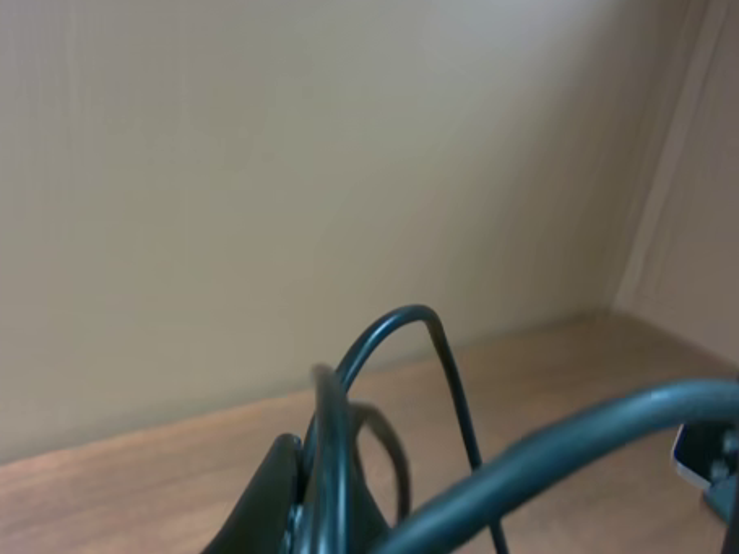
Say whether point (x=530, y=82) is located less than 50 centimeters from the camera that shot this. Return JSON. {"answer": false}
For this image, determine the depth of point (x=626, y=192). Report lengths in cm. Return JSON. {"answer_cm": 91.5}
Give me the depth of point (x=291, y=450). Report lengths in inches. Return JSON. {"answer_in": 3.3}
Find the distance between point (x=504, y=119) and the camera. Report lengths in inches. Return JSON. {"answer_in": 28.2}
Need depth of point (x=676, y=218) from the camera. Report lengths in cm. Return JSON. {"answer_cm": 91.0}
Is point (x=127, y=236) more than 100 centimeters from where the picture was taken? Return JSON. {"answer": false}
